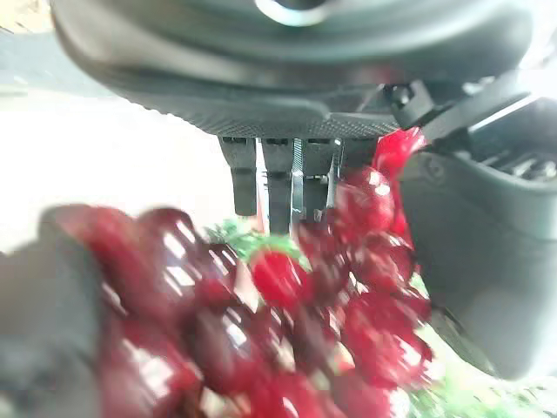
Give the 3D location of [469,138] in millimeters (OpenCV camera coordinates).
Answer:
(30, -14, 45)

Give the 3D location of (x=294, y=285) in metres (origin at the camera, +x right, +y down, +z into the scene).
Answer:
(0.001, 0.025, 0.099)

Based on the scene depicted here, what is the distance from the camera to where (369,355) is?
83mm

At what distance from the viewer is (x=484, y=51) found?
40mm

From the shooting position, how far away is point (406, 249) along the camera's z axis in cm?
9.1

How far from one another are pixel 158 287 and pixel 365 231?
0.07 metres

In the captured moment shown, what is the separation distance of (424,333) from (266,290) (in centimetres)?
5.4

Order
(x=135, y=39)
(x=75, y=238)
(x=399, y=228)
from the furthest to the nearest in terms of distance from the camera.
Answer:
(x=399, y=228)
(x=75, y=238)
(x=135, y=39)

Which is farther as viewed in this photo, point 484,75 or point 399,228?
point 399,228

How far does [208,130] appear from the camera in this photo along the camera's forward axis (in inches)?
2.77

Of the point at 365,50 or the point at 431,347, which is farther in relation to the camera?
the point at 431,347

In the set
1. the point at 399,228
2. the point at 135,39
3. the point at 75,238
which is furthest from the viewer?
the point at 399,228

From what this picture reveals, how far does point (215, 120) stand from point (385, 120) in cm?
4.0

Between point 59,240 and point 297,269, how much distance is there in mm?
73

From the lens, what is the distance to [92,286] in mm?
67

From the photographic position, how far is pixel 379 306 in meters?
0.09

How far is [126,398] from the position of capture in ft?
0.20

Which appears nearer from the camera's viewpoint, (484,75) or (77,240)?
(484,75)

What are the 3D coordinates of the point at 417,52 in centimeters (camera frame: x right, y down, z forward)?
(1.9, -2.5, 4.1)

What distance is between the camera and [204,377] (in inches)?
2.97

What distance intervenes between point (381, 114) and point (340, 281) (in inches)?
2.37

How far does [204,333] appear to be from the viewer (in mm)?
76

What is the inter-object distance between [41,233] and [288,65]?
77 millimetres
